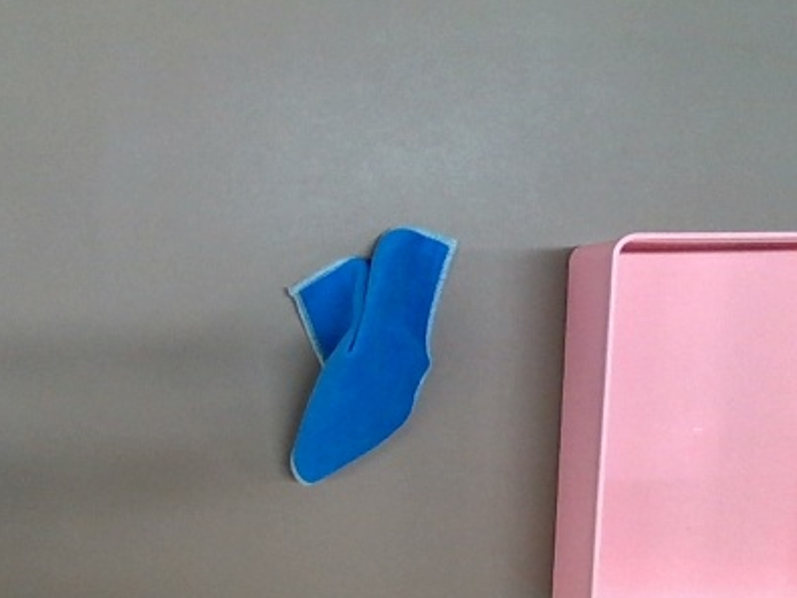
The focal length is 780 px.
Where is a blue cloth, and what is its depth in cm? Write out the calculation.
Pixel: (366, 310)
Edge pixels: (329, 473), (378, 240)
Apparent span = sqrt((378 - 329)^2 + (473 - 240)^2) = 238 px
True span: about 18.7 cm
Distance = focal length * true span / apparent span = 780 * 18.7 / 238 = 61.3 cm
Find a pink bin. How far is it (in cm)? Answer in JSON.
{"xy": [741, 506], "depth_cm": 64.8}
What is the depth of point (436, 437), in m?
0.634
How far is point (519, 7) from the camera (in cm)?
57.3
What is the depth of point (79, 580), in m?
0.651
